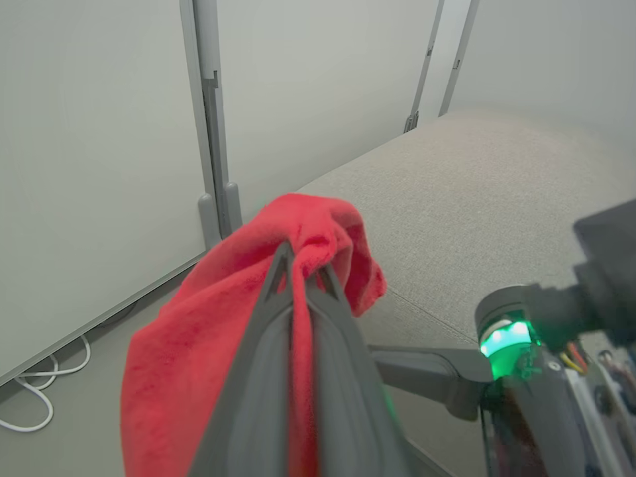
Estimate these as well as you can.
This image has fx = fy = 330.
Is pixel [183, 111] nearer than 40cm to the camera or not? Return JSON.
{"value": false}
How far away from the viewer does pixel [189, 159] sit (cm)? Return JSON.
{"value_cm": 67.7}
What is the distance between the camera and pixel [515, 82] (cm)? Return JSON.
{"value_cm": 114.8}
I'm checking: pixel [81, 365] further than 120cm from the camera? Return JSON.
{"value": false}
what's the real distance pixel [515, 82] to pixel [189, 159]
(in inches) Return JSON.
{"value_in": 45.7}
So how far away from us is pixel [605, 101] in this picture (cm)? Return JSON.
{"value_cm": 99.4}
